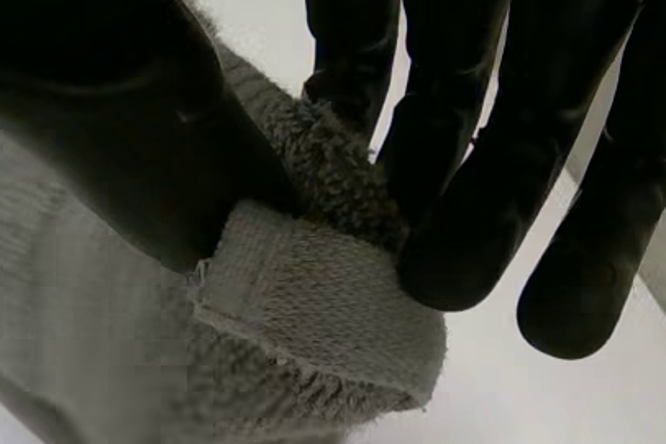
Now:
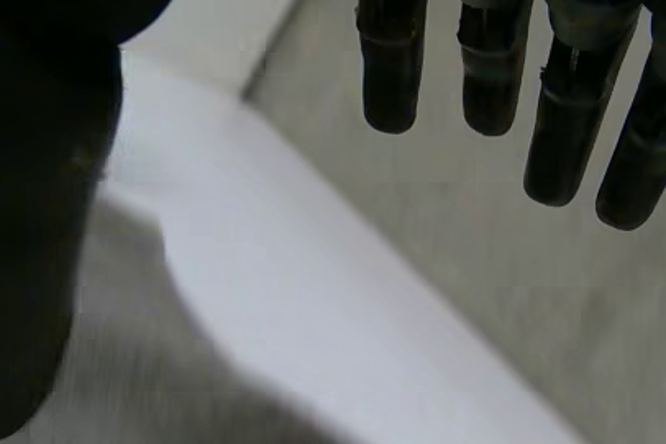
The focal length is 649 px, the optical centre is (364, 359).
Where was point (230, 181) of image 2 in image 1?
out of view
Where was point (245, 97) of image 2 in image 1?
out of view
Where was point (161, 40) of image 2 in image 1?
out of view
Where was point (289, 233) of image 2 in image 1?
out of view
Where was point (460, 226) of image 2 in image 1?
out of view
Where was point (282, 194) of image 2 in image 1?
out of view
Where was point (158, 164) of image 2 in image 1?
out of view
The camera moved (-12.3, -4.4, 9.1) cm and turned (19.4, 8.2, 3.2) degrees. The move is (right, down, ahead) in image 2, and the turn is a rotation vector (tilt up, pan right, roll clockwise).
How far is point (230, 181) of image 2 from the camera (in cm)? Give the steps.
Match in image 1: out of view, so can't triangulate
Estimated depth ≈ 60.5 cm
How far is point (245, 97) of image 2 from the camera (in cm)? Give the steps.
Match in image 1: out of view, so can't triangulate
Estimated depth ≈ 93.7 cm
